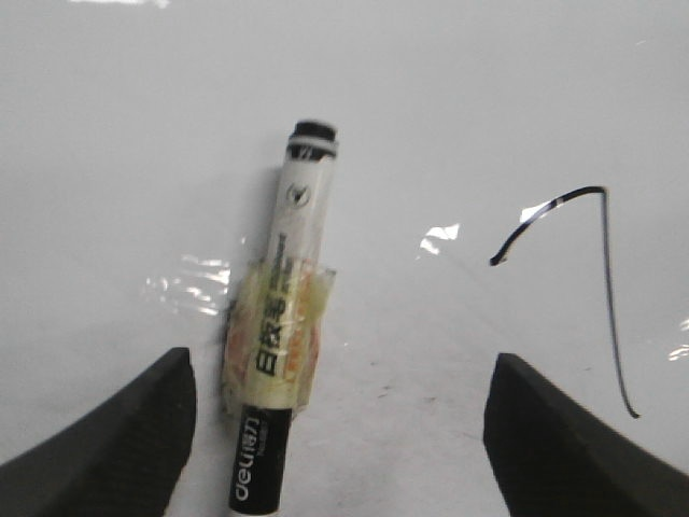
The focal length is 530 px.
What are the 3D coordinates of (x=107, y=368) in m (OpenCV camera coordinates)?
(-0.072, 0.040, 0.162)

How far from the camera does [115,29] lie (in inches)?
6.39

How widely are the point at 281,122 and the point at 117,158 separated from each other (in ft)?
0.177

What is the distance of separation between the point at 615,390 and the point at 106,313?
0.212m

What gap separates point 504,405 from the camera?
0.105m

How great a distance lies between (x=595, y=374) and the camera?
23.5 cm

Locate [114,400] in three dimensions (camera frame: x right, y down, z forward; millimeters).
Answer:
(-38, 27, 88)

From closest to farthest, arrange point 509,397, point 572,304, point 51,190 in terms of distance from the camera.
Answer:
point 509,397 < point 51,190 < point 572,304

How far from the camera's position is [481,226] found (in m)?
0.214

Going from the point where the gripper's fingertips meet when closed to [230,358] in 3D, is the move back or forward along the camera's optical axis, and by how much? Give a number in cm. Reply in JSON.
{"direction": "forward", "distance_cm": 4.7}

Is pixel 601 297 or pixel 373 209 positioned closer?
pixel 373 209

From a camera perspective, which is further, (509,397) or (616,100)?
(616,100)

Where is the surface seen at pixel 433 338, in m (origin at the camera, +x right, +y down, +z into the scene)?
(0.034, 0.040, 0.207)

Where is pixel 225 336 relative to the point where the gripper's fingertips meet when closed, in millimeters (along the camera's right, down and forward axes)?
(-39, 0, 60)

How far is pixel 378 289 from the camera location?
0.199m

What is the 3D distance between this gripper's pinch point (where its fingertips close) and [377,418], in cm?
9.1

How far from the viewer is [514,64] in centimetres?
21.8

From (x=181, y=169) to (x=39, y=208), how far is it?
0.136ft

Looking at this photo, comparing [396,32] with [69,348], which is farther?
[396,32]

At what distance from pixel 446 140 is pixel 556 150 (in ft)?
0.175

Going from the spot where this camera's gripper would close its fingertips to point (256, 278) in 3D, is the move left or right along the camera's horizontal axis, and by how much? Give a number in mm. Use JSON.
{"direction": "left", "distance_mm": 26}

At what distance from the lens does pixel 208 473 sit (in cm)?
17.6

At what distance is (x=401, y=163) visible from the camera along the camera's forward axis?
0.201 metres

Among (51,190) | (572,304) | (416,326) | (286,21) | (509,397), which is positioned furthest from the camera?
(572,304)

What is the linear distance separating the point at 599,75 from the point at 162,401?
0.224m

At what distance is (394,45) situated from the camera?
19.9cm

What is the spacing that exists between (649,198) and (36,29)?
0.248 metres
